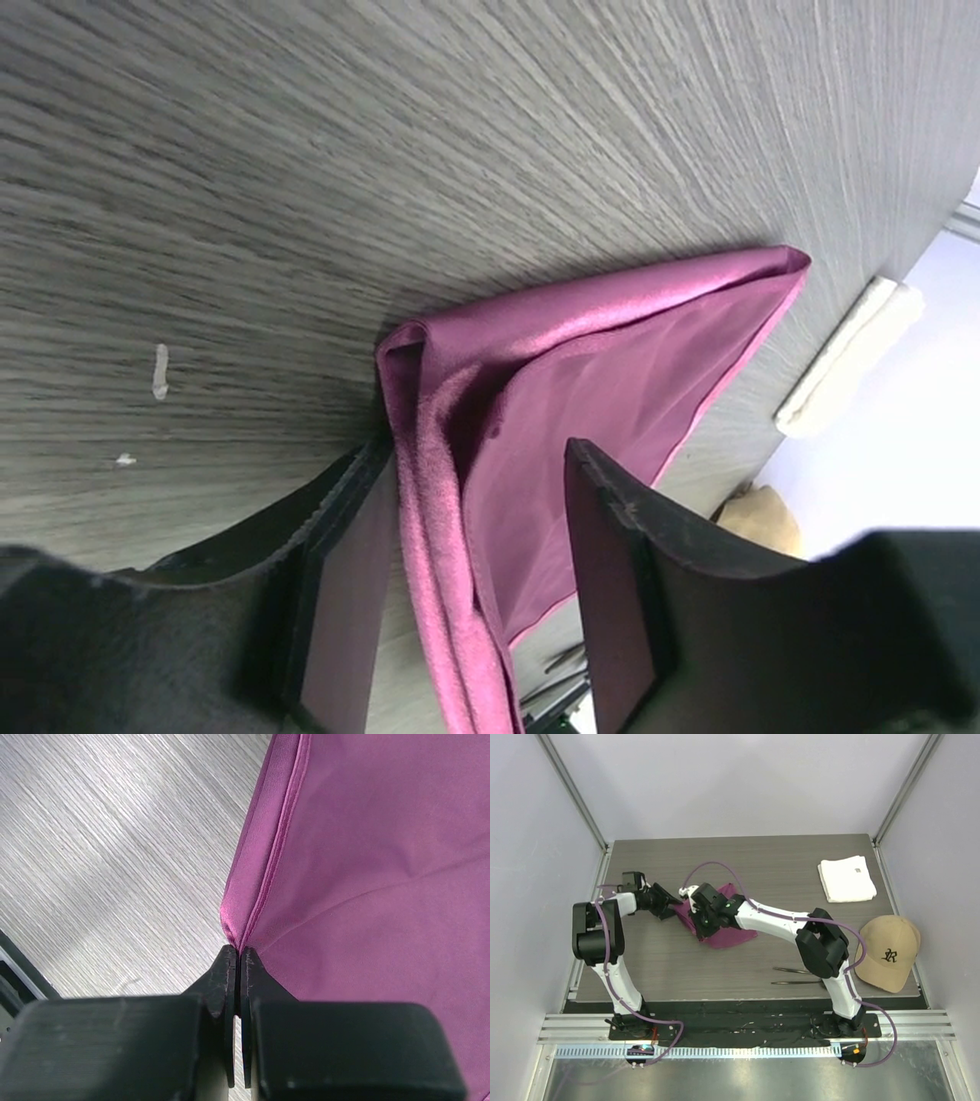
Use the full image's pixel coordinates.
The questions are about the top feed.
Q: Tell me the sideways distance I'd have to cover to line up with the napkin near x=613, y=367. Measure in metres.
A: 0.045 m right to line up with the napkin near x=613, y=367.
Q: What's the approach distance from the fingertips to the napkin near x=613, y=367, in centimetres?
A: Looks like 4.9 cm.
